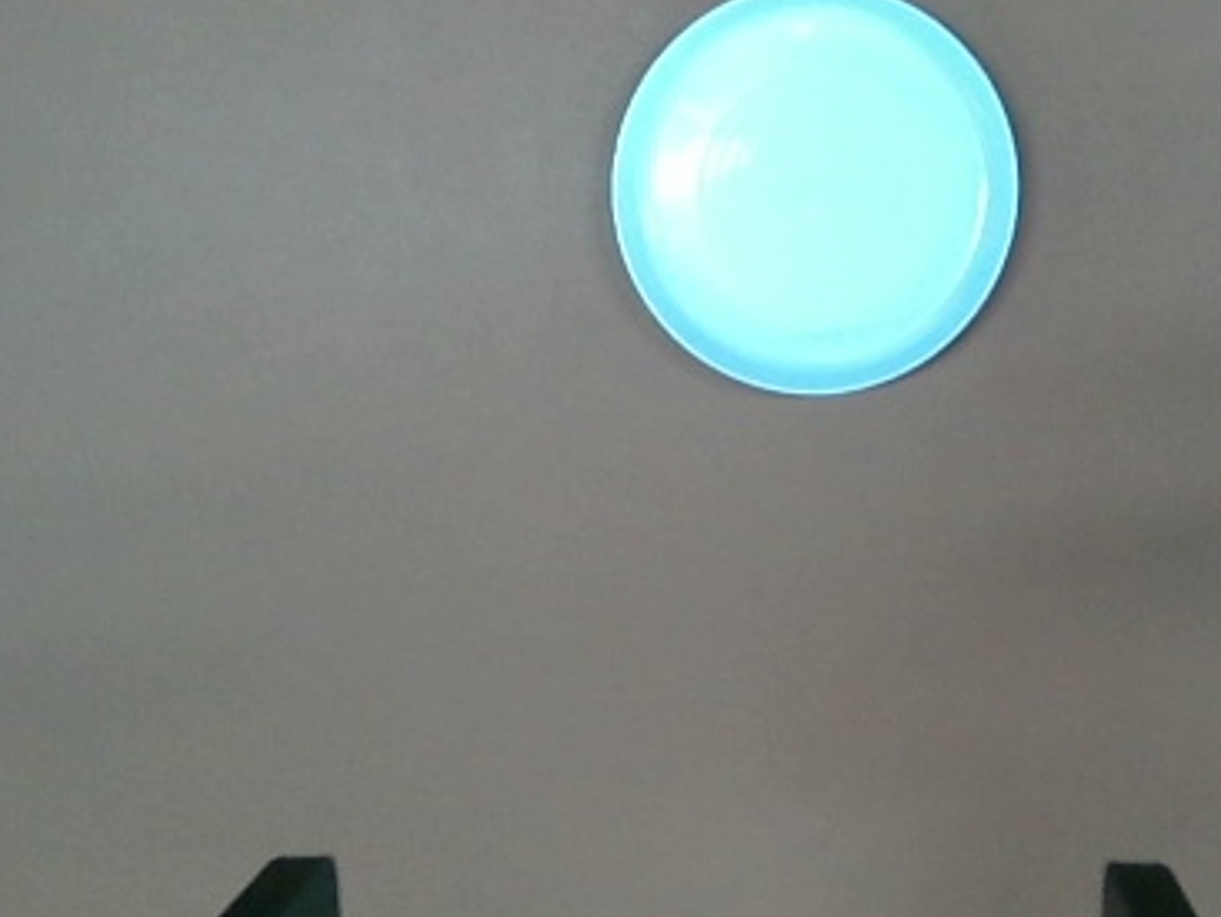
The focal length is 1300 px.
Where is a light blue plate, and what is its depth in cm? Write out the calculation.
Position in the image: (815, 168)
Opposite edges: (615, 190), (1015, 190)
Size in the image = 1015 − 615 = 400 px
Physical size ≈ 18.3 cm
Depth = focal length × physical size / size in the image = 1300 × 18.3 / 400 = 59.5 cm
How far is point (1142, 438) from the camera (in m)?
0.615
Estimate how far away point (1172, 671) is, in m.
0.632
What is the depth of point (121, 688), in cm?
66.9
